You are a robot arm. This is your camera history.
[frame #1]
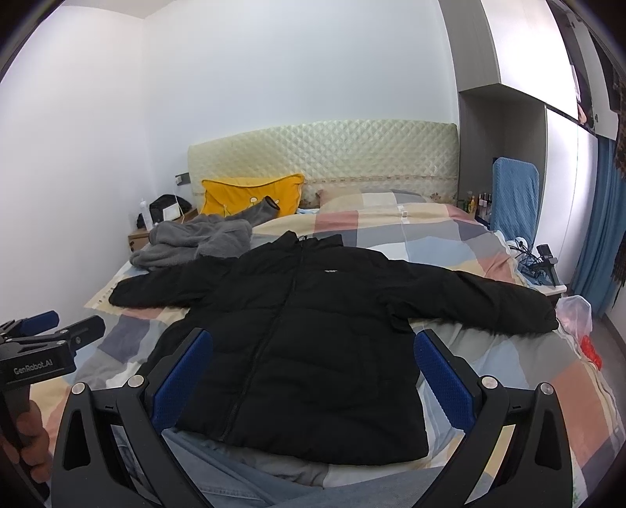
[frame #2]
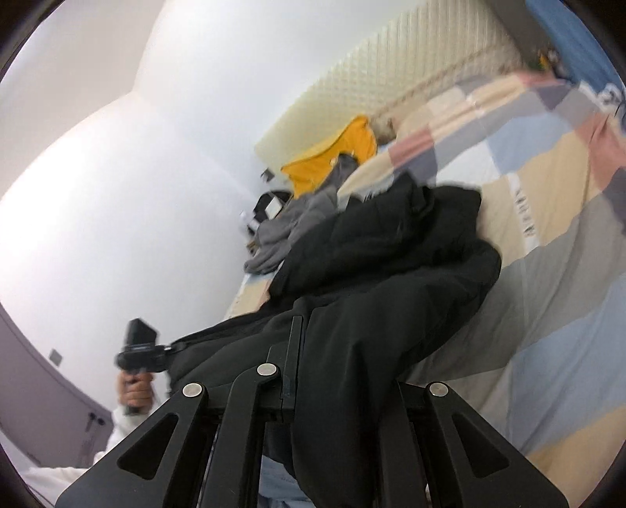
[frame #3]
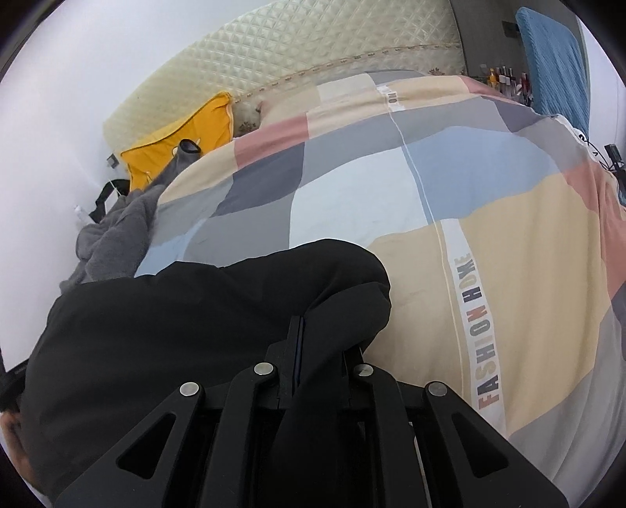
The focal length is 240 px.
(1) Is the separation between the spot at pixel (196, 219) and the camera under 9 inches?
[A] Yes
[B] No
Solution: [B]
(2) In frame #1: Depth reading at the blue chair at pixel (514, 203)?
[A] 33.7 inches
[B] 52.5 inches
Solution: [A]
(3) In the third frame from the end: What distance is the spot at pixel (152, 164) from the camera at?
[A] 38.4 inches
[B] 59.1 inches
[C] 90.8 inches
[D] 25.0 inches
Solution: [B]
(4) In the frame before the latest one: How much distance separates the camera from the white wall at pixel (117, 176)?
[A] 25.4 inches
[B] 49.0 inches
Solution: [B]
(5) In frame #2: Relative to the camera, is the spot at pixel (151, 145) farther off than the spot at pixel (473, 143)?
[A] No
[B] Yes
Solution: [B]
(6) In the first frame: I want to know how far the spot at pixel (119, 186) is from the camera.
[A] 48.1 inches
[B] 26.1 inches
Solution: [A]
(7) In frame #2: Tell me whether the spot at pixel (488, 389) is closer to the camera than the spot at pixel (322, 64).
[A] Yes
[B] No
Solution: [A]
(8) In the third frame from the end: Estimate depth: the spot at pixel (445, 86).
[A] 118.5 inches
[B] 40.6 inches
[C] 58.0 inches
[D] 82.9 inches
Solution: [B]
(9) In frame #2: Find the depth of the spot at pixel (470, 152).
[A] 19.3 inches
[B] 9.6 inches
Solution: [A]
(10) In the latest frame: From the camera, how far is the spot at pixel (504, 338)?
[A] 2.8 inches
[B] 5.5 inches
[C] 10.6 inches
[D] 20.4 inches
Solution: [B]
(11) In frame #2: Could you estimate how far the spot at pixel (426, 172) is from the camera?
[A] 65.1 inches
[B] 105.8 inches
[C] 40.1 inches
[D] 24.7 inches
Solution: [D]
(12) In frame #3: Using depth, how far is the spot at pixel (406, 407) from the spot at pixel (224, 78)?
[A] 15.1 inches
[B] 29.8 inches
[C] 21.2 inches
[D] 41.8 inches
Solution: [D]
